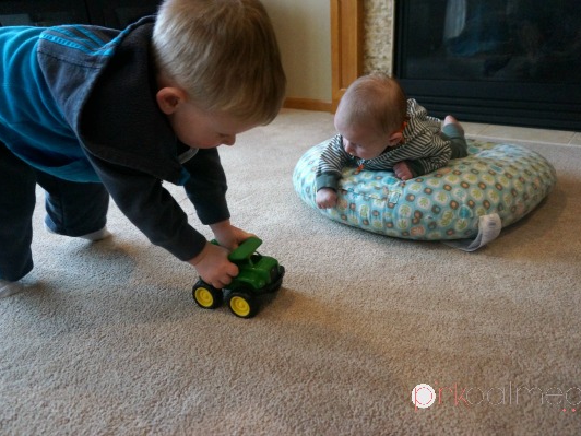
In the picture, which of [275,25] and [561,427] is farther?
[275,25]

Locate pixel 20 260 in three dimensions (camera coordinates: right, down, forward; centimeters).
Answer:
(-60, 9, 101)

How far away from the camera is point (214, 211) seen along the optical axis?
100 cm

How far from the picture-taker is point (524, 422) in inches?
26.4

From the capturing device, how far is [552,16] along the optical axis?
6.39 feet

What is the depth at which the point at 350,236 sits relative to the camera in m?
1.22

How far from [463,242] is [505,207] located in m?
0.13

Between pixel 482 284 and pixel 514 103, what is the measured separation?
146 cm

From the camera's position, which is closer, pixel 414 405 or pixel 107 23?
pixel 414 405

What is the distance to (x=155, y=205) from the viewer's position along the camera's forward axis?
77 centimetres

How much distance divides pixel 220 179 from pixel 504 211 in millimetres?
702

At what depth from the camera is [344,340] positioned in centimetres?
84

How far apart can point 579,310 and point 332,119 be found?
5.85 feet

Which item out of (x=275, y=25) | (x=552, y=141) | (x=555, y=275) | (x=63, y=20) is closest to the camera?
(x=555, y=275)

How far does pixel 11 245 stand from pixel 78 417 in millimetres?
447

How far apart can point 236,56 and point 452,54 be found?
73.6 inches

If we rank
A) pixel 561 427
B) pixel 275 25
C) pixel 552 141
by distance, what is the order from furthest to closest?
1. pixel 275 25
2. pixel 552 141
3. pixel 561 427

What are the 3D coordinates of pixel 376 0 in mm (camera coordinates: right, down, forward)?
(433, -1097, 2303)

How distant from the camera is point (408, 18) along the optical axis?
2242 millimetres

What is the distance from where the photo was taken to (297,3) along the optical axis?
255cm

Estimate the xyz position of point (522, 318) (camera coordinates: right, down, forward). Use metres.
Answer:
(0.44, 0.19, 0.87)

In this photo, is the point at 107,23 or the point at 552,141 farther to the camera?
the point at 107,23

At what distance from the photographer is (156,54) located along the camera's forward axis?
0.69 metres
